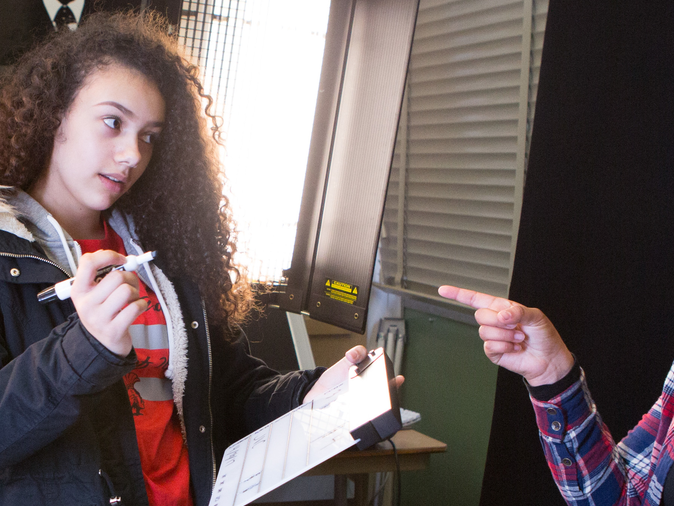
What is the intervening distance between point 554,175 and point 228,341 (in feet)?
3.45

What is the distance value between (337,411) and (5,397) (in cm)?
40

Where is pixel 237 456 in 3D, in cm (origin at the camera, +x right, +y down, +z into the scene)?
(-13, 26, 132)

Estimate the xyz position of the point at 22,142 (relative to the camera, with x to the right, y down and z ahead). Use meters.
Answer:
(-0.43, -0.15, 1.37)

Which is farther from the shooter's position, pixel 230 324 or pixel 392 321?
pixel 392 321

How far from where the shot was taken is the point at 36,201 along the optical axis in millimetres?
1361

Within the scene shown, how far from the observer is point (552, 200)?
7.70 ft

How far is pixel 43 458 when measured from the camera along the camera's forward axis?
1.20 m

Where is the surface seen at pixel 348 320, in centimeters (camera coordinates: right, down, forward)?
(2, 14, 213)

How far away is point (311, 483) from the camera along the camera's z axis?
305 centimetres

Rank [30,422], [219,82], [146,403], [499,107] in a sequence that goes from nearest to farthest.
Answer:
[30,422], [146,403], [219,82], [499,107]

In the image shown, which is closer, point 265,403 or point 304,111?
point 265,403

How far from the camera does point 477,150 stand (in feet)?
10.2

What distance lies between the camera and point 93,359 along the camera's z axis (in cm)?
105

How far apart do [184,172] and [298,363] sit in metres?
1.25

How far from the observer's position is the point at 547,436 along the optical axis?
5.00ft

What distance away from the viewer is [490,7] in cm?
309

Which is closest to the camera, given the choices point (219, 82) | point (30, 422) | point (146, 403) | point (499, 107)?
point (30, 422)

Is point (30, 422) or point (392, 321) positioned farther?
point (392, 321)

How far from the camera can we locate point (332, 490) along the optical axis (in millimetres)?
3077

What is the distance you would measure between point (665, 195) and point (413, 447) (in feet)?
3.07

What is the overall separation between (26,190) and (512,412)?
1.35 meters

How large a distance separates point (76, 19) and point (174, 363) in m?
1.78
